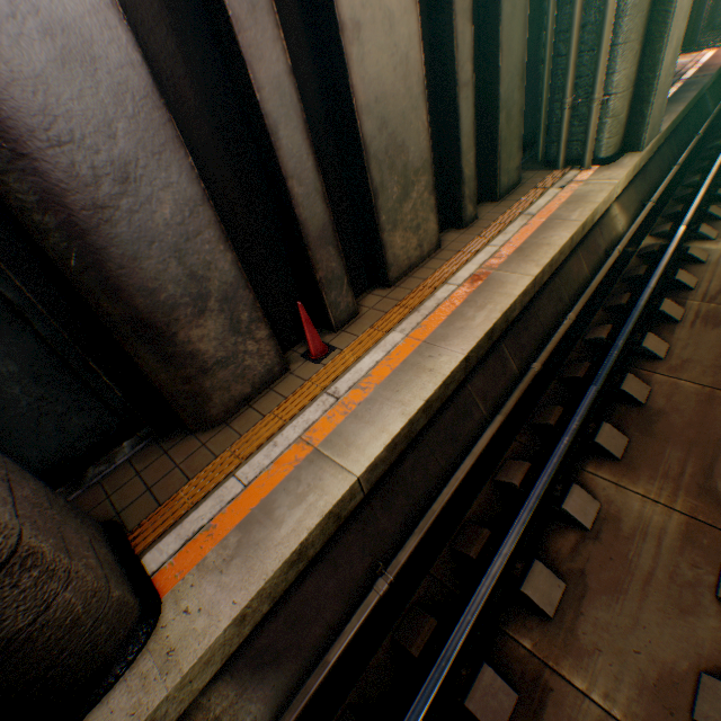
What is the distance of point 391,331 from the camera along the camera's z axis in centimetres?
510

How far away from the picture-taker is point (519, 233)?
652 cm

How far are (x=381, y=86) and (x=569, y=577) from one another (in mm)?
6024

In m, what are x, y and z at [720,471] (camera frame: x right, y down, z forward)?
(3.90, 1.20, 3.90)

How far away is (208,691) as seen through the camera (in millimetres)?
2842

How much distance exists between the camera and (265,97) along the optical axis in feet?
11.9

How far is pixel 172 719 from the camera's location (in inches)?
103

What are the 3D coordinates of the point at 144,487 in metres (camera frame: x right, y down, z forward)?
(-2.36, 1.39, 3.94)

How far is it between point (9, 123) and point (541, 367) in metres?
6.50

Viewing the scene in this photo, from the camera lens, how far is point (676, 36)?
7.39 meters

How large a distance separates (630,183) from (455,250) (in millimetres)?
5148

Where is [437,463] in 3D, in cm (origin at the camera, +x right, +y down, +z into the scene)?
(93, 124, 434)

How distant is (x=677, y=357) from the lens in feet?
17.0

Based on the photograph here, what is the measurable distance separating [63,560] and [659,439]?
231 inches

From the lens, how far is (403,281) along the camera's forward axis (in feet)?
20.1

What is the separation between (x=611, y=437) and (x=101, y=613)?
5.24 m

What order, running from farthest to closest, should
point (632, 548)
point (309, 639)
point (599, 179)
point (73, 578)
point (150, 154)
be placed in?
1. point (599, 179)
2. point (632, 548)
3. point (309, 639)
4. point (150, 154)
5. point (73, 578)

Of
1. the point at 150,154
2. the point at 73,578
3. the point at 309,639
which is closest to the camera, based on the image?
the point at 73,578

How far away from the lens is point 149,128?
3025mm

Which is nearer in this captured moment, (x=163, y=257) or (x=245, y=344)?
(x=163, y=257)

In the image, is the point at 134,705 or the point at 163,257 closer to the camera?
the point at 134,705

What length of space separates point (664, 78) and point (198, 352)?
10809 mm

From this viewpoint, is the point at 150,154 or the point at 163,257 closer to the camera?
the point at 150,154
